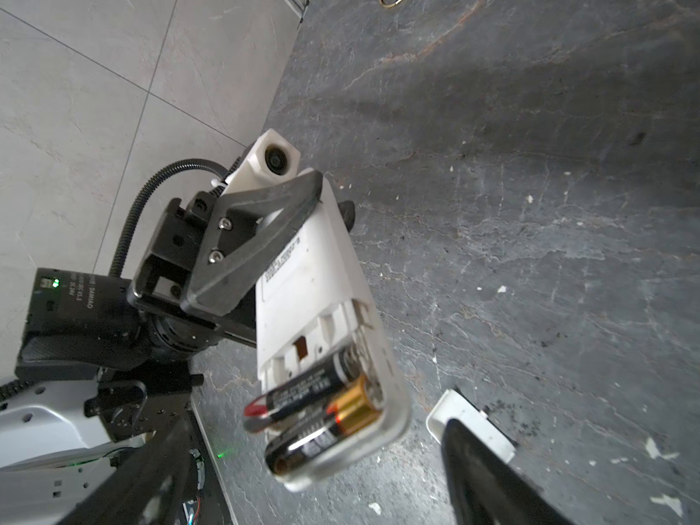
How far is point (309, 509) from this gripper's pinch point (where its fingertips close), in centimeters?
30.6

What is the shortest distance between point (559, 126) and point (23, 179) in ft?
2.243

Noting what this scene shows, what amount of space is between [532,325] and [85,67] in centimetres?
64.9

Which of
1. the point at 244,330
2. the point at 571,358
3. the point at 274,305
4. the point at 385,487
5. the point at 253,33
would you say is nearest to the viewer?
the point at 274,305

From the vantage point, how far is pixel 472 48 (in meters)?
0.303

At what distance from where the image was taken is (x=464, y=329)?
259 millimetres

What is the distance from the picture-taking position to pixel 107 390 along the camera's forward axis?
7.75 inches

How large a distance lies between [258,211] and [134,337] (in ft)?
0.410

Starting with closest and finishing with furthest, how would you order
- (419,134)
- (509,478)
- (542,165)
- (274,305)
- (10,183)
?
(509,478) < (274,305) < (542,165) < (419,134) < (10,183)

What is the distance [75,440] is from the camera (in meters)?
0.190

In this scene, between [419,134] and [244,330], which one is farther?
[419,134]

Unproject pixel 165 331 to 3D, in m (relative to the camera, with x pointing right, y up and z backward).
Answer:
(-0.120, -0.042, -0.178)

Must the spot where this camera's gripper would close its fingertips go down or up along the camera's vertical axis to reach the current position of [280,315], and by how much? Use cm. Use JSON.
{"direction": "up", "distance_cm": 3.1}

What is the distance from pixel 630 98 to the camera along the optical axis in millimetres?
224

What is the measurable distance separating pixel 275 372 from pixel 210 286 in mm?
55

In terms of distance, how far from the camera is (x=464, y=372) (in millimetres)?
253

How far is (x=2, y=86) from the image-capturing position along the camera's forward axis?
35.4cm

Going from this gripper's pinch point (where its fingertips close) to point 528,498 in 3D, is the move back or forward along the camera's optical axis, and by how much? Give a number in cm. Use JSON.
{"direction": "back", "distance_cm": 2.8}

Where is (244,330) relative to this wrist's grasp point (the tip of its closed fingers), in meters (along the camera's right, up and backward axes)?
(-0.047, 0.015, -0.064)

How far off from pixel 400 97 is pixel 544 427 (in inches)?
12.63

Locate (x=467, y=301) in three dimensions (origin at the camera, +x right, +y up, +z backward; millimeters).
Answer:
(97, -31, -262)

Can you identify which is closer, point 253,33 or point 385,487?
point 385,487

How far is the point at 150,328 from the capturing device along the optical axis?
0.185 meters

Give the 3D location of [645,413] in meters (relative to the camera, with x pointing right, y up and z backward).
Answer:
(0.170, -0.082, -0.192)

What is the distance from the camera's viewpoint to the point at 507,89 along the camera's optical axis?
275 mm

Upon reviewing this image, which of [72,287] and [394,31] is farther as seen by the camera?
[394,31]
